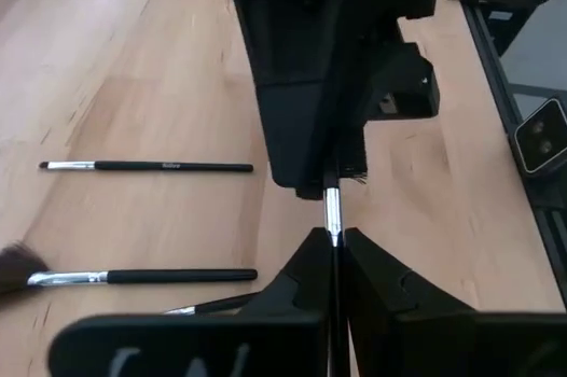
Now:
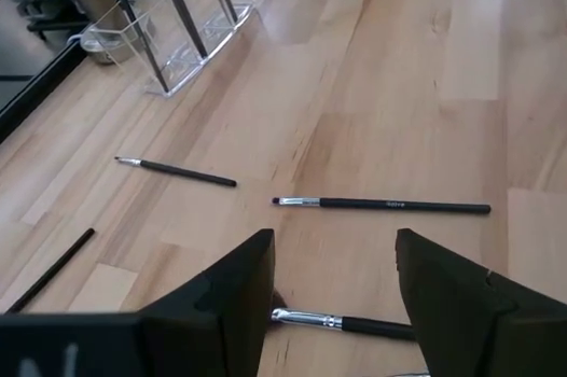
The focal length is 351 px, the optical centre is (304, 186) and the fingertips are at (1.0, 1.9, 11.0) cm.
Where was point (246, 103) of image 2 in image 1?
[13, 56]
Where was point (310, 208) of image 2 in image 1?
[84, 171]
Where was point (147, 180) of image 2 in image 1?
out of view
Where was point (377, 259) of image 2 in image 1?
[151, 215]
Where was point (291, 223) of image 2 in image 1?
[60, 187]
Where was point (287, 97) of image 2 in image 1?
[68, 54]
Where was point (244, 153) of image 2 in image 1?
[7, 113]
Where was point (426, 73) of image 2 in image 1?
[216, 44]
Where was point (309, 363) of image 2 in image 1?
[71, 319]
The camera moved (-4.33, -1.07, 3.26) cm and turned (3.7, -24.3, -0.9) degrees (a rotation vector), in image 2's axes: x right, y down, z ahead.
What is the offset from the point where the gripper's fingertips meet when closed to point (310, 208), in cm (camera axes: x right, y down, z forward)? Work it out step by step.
Match in image 1: (84, 171)
Lens distortion: small
With the camera's turn undone = (84, 171) rotated by (-3.7, 24.3, 0.9) degrees = (256, 193)
Parallax in x = 256 - 310 = -54 px
Pixels from centre = 256 - 304 = -48 px
Depth = (focal length * move right - pixels from centre * move ahead) / parallax = (351 * (-4.33) - (-48) * 3.26) / (-54) = (-1519.83 - (-156.48)) / (-54) = -1363.35 / (-54) = 25.2 cm
Right of the camera = (x - centre x) * depth / focal length = (310 - 304) * 25.2 / 351 = 0.4 cm
Down from the camera = (y - centre y) * depth / focal length = (208 - 186) * 25.2 / 351 = 1.6 cm
From the fingertips = (right, down, depth) - fingertips = (0.4, 1.6, 25.2) - (1.0, 1.9, 11.0) = (-0.6, -0.3, 14.2) cm
Between the fingers? no
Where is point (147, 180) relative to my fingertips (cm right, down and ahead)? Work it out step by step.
Match in image 1: out of view, so can't triangulate
Depth by eye ~ 30.5 cm
Right of the camera ~ -13.8 cm
Down from the camera ~ -0.5 cm
From the fingertips = (right, down, depth) - fingertips = (-13.8, -0.5, 30.5) - (1.0, 1.9, 11.0) = (-14.8, -2.4, 19.5) cm
Between the fingers? no
